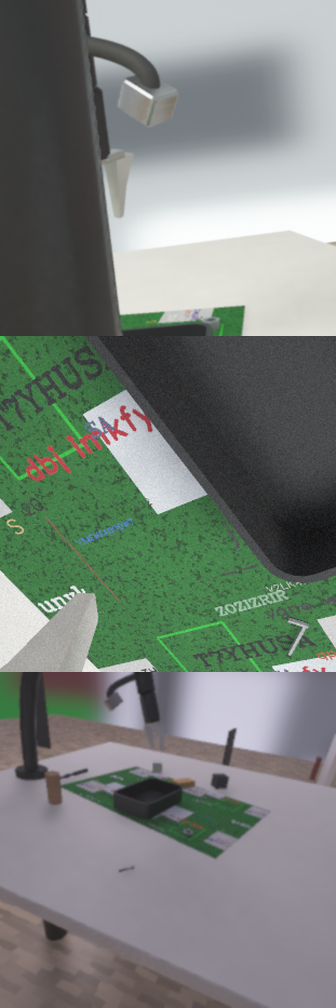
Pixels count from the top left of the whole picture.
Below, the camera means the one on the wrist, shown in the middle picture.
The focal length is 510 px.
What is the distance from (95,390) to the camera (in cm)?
26.1

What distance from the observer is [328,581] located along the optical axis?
0.288 meters

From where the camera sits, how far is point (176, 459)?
27.0cm

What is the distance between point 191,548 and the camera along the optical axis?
0.304m

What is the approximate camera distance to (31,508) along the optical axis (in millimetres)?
323

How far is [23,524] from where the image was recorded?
0.334m

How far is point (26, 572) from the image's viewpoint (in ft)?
1.188
